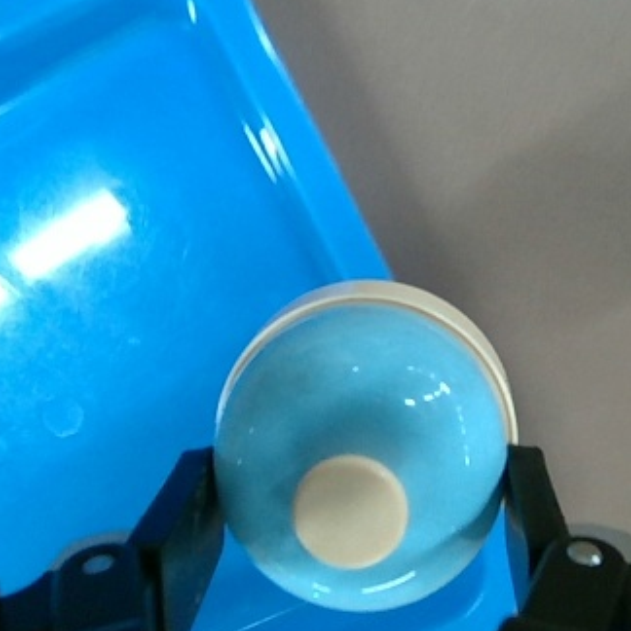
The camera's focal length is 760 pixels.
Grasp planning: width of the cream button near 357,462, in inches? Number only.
0.7
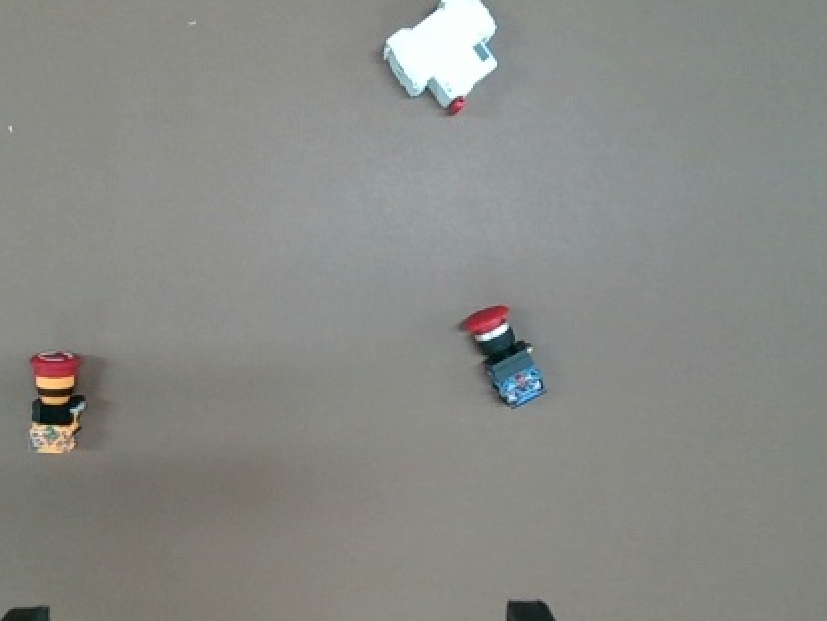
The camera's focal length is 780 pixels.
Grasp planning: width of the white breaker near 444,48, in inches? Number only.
3.3
